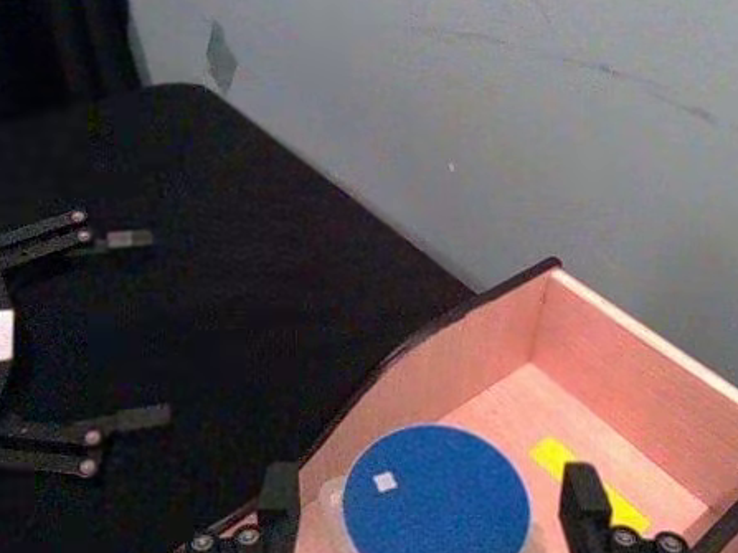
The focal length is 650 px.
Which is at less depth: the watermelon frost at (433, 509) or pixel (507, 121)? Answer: the watermelon frost at (433, 509)
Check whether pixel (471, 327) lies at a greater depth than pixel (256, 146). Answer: nope
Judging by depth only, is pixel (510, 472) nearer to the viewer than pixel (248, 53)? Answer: yep
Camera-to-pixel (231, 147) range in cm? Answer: ~61.5 cm
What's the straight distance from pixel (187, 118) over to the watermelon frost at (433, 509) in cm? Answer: ~57.1 cm
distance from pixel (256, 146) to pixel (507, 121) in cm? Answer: ~30.5 cm
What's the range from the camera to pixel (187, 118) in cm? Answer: ~66.1 cm
